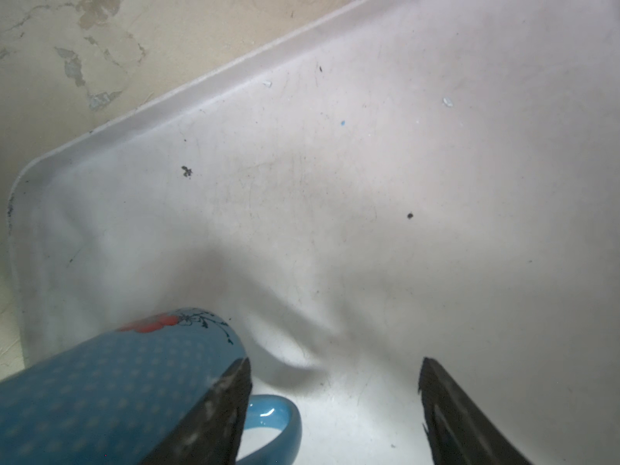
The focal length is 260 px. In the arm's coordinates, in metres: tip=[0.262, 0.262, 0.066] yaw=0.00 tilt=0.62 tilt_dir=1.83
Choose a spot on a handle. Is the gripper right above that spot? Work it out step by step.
Handle: pixel (271, 412)
Where the gripper would land: (348, 340)
Offset right in the image ≈ -0.041 m
Offset up in the image ≈ -0.035 m
Image right, in the arm's axes = (cos(yaw), sin(yaw)) = (cos(0.00), sin(0.00)) = (1.000, 0.000)
Image up, in the arm's axes = (-sin(yaw), cos(yaw)) = (0.000, 1.000)
Move = offset right · image right + offset up · image up = -0.041 · (1.000, 0.000) + (-0.035) · (0.000, 1.000) = (-0.041, -0.035) m
Target = tip + move = (0.262, 0.262) + (-0.041, -0.035) = (0.221, 0.227) m
Distance to move = √((-0.041)² + (-0.035)²) = 0.054 m
Lined up (within 0.02 m)? 0.054 ≥ 0.02, so no
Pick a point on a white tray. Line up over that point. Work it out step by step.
White tray: pixel (550, 247)
Where the gripper would land: (348, 340)
Offset right in the image ≈ 0.101 m
Offset up in the image ≈ 0.045 m
Image right, in the arm's axes = (cos(yaw), sin(yaw)) = (cos(0.00), sin(0.00)) = (1.000, 0.000)
Image up, in the arm's axes = (-sin(yaw), cos(yaw)) = (0.000, 1.000)
Move = offset right · image right + offset up · image up = 0.101 · (1.000, 0.000) + 0.045 · (0.000, 1.000) = (0.101, 0.045) m
Target = tip + move = (0.262, 0.262) + (0.101, 0.045) = (0.363, 0.307) m
Distance to move = √(0.101² + 0.045²) = 0.111 m
Lined up already (within 0.02 m)? 0.111 ≥ 0.02, so no
